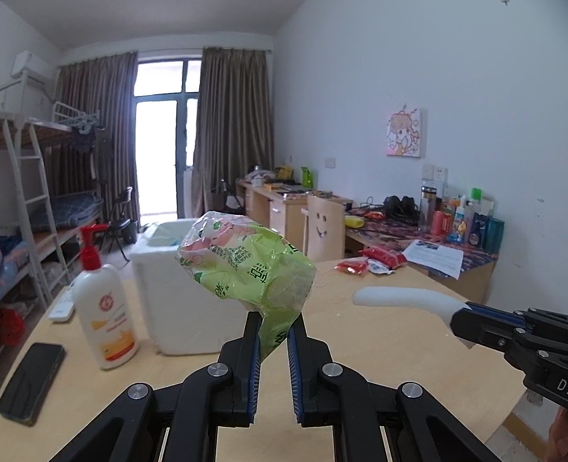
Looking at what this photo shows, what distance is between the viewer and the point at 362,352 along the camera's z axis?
1.171ft

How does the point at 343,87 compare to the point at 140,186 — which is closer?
the point at 343,87

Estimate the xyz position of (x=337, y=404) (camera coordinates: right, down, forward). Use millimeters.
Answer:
(17, 53, 66)

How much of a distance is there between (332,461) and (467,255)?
3.007ft

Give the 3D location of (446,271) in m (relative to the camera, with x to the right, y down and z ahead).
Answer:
(0.493, 0.112, 0.674)

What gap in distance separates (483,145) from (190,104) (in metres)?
3.65

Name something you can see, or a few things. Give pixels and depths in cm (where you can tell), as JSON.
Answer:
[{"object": "round wooden table", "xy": [356, 364]}, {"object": "open white foam box", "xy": [170, 296], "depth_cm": 29.8}, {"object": "black phone", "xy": [32, 383]}, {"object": "pump lotion bottle", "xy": [104, 308], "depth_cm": 26.0}]

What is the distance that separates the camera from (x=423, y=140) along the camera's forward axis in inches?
50.51

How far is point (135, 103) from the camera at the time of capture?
2.99m

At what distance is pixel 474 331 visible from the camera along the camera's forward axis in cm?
12.7

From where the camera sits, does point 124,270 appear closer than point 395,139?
No

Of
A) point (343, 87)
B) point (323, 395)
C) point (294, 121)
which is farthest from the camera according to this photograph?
point (294, 121)

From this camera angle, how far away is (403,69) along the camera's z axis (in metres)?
1.30

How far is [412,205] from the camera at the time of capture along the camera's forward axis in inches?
51.02

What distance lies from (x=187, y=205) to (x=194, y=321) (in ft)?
11.94

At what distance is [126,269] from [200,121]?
7.286 ft

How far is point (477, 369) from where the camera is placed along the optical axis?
0.944ft

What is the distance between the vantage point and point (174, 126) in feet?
11.05
